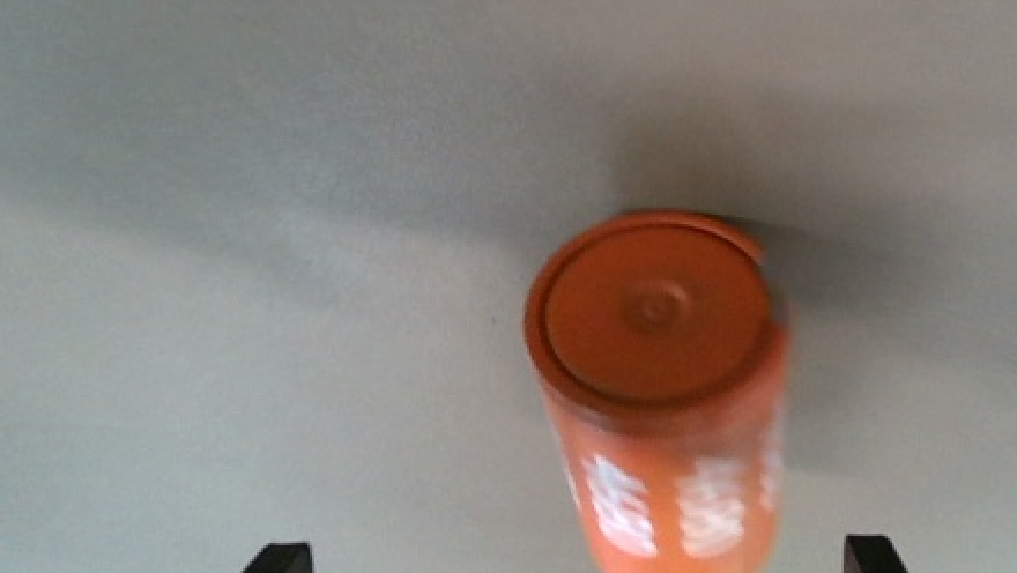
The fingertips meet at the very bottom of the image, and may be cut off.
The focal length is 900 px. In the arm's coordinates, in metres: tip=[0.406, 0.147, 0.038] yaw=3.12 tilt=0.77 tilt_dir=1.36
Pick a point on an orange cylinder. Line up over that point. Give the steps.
Orange cylinder: at (657, 331)
Spot straight below the gripper: (593, 518)
Error right in the image ≈ 0.010 m
Error up in the image ≈ 0.040 m
Image right, in the arm's axes = (cos(yaw), sin(yaw)) = (cos(3.12), sin(3.12)) = (-1.000, 0.022)
Image up, in the arm's axes = (-sin(yaw), cos(yaw)) = (-0.022, -1.000)
Move = error right × image right + error up × image up = 0.010 × (-1.000, 0.022) + 0.040 × (-0.022, -1.000) = (-0.011, -0.040) m
New position = tip + move = (0.406, 0.147) + (-0.011, -0.040) = (0.395, 0.107) m
Length of the move = √((-0.011)² + (-0.040)²) = 0.041 m
Already lined up (within 0.02 m)? 0.041 ≥ 0.02, so no
